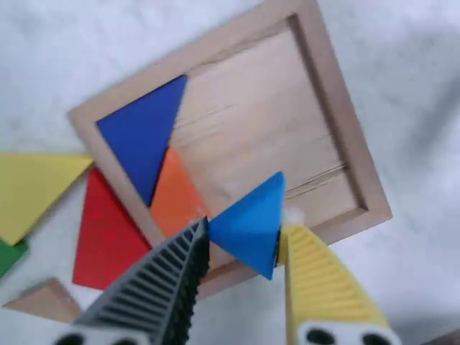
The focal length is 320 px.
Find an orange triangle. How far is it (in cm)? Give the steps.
Location: (176, 202)
Opposite edges: (152, 201), (191, 180)
Size in the image = sqrt((191 - 152)^2 + (201 - 180)^2) = 44 px
Physical size: about 2.4 cm
Distance = focal length * physical size / size in the image = 320 * 2.4 / 44 = 17.5 cm
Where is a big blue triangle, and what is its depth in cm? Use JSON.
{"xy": [144, 132], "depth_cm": 16.2}
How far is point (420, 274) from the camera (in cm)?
18.9
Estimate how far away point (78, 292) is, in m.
0.20
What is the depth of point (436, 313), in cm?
19.8
